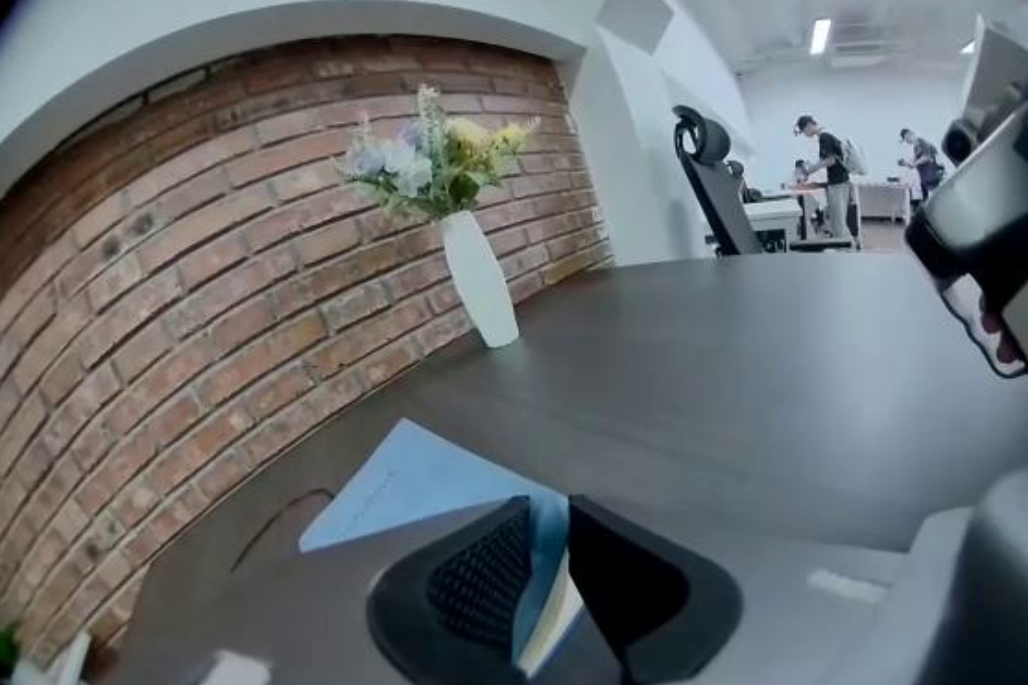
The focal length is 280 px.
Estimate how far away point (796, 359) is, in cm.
19.2
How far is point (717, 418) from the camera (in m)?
0.177
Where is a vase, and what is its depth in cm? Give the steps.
Pixel: (480, 285)
Endpoints: (456, 288), (501, 271)
Span in the image = √((501 − 456)² + (288 − 271)²) = 48 px
Physical span ≈ 7.2 cm
Depth = focal length × physical span ÷ span in the image = 280 × 7.2 ÷ 48 = 42.0 cm
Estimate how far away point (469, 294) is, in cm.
40.1
